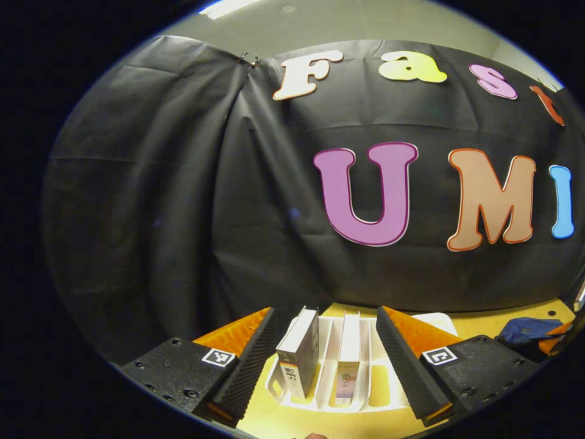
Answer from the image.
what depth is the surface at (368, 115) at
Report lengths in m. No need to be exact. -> Its depth is about 0.46 m.
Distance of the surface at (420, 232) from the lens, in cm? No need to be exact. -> The camera is 42 cm from the surface at (420, 232).
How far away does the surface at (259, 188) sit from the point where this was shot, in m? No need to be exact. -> Looks like 0.66 m.
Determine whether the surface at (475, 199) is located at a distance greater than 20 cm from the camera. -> Yes.
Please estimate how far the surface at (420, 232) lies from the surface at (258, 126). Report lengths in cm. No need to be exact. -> Looks like 66 cm.
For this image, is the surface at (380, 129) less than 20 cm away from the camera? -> No.
